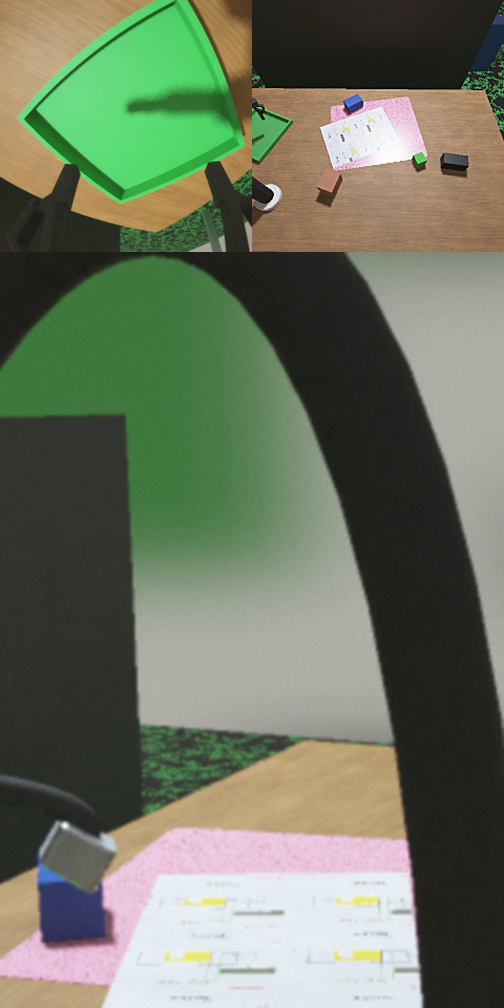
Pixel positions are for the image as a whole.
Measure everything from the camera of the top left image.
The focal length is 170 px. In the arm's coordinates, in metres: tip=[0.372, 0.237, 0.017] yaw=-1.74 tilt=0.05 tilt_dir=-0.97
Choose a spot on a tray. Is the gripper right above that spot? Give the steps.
Tray: pixel (139, 104)
Where the gripper would land: (139, 114)
Error right in the picture ≈ 0.000 m
Error up in the picture ≈ 0.012 m
Picture right, in the arm's axes = (cos(yaw), sin(yaw)) = (cos(-1.74), sin(-1.74)) = (-0.168, -0.986)
Picture up, in the arm's axes = (-sin(yaw), cos(yaw)) = (0.986, -0.168)
Move = error right × picture right + error up × picture up = 0.000 × (-0.168, -0.986) + 0.012 × (0.986, -0.168) = (0.012, -0.002) m
New position = tip + move = (0.372, 0.237) + (0.012, -0.002) = (0.384, 0.235) m
Length of the move = √(0.012² + (-0.002)²) = 0.012 m
Lined up (within 0.02 m)? 0.012 < 0.02, so yes
